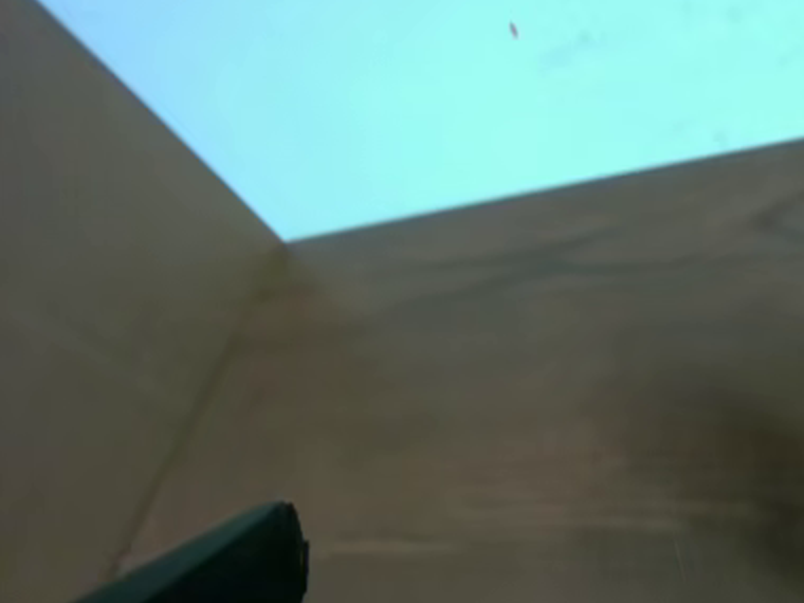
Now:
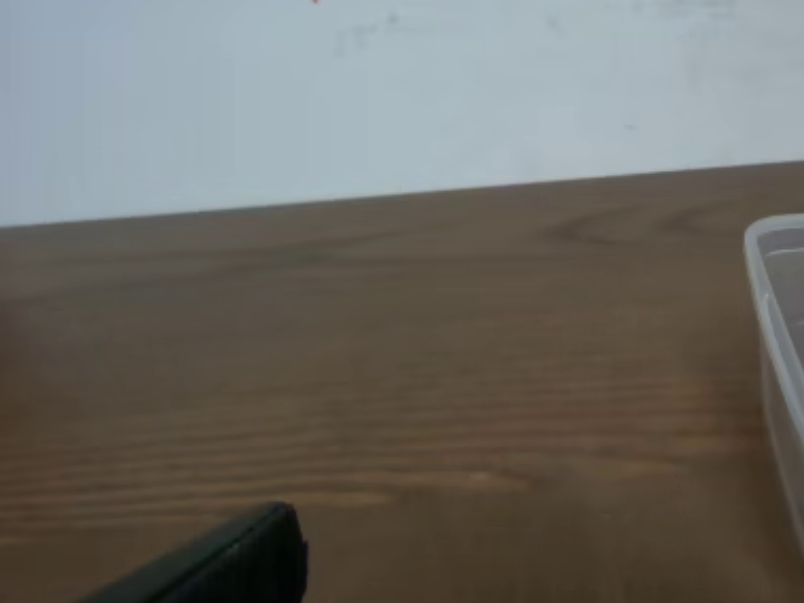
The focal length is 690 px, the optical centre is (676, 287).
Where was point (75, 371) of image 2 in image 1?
[424, 393]
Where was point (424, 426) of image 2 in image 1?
[690, 455]
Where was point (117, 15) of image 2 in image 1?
[359, 72]
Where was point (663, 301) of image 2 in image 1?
out of view
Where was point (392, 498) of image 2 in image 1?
[682, 524]
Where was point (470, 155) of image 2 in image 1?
[665, 138]
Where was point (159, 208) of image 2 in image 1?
[416, 207]
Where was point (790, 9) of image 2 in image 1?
out of view
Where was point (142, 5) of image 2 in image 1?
[376, 61]
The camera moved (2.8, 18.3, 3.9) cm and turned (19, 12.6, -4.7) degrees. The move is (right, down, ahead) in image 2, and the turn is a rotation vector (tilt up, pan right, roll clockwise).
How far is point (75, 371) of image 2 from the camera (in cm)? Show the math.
Same point in image 1: (424, 393)
Lens distortion: too large to triangulate
Depth ~ 40.6 cm
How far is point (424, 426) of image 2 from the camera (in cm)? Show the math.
Same point in image 1: (690, 455)
Lens distortion: small
With the camera's turn undone = (690, 455) rotated by (-19, -12.6, 4.7) degrees = (498, 732)
Shift in y = 732 - 426 = 306 px
Pixels from centre = 732 - 287 = 445 px
Depth = (focal length * move down - pixels from centre * move ahead) / shift = (690 * 18.3 - 445 * 3.9) / 306 = (12627 - 1735.5) / 306 = 10891.5 / 306 = 35.6 cm
